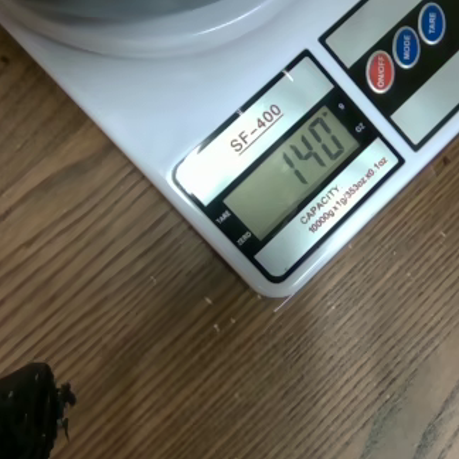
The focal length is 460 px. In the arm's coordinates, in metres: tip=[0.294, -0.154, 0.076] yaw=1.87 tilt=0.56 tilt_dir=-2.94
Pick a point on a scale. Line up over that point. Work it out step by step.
Scale: pixel (254, 184)
Going straight down, the gripper lands at: (269, 335)
Offset right in the picture: about -0.007 m
Offset up in the picture: about 0.056 m
Picture right, in the arm's axes = (cos(yaw), sin(yaw)) = (cos(1.87), sin(1.87)) = (-0.295, 0.956)
Picture up, in the arm's axes = (-sin(yaw), cos(yaw)) = (-0.956, -0.295)
Move = offset right * picture right + offset up * picture up = -0.007 * (-0.295, 0.956) + 0.056 * (-0.956, -0.295) = (-0.051, -0.023) m
Target = tip + move = (0.294, -0.154) + (-0.051, -0.023) = (0.243, -0.177) m
Distance to move = sqrt((-0.051)^2 + (-0.023)^2) = 0.056 m
Lined up to begin with (within 0.02 m)? 0.056 >= 0.02, so no
